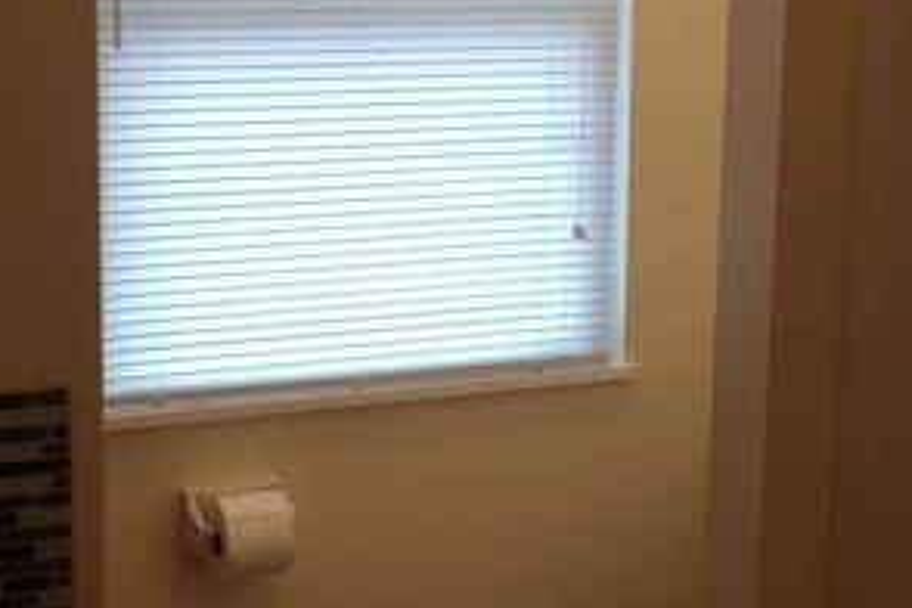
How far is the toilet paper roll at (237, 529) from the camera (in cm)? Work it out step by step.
Endpoints: (180, 529), (297, 529)
Physical size ~ 18.1 cm
Size in pixels = 297 - 180 = 117 px
Focal length ~ 2150 px
Distance = focal length * physical size / size in pixels = 2150 * 18.1 / 117 = 332.6 cm
